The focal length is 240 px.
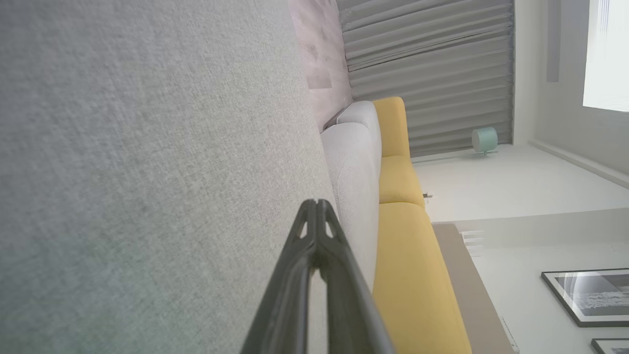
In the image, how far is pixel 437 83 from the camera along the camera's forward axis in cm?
317.3

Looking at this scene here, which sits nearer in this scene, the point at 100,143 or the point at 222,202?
the point at 100,143

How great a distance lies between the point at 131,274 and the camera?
0.334 ft

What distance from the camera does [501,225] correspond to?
1.787 metres

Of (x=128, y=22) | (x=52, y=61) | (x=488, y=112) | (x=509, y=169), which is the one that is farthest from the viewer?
(x=488, y=112)

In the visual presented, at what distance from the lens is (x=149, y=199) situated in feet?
0.366

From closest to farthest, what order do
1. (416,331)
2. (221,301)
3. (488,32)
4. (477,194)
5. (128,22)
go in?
(128,22) → (221,301) → (416,331) → (477,194) → (488,32)

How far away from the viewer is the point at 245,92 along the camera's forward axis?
0.189 m

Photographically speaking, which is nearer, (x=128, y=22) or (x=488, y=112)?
(x=128, y=22)

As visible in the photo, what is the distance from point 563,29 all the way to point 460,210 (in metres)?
2.408

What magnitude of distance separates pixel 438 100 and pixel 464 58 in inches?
22.26

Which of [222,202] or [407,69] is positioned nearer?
[222,202]

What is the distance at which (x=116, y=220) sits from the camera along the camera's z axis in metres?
0.098

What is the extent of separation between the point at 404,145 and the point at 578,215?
1580 mm

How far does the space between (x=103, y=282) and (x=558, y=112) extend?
3.925 metres

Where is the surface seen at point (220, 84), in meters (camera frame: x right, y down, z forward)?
(-0.064, -0.070, 0.162)

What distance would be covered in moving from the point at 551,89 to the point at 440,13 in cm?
159.6

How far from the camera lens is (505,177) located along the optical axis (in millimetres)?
2374

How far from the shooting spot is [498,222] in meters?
1.787

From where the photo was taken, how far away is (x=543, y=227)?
1721 mm

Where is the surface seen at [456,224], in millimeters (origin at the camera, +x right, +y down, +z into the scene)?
(1122, 289, 1884)

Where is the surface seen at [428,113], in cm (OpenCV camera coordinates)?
(159.6, -103.6, 334.3)

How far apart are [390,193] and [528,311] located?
1067 mm
